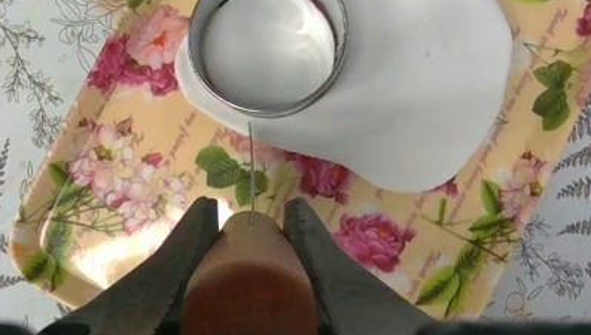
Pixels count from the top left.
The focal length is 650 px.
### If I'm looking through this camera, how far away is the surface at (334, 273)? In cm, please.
approx. 10.4 cm

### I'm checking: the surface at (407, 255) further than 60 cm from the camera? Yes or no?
no

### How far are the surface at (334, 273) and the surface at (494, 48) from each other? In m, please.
approx. 0.237 m

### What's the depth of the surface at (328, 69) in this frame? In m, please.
approx. 0.307 m

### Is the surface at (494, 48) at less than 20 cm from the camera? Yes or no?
no

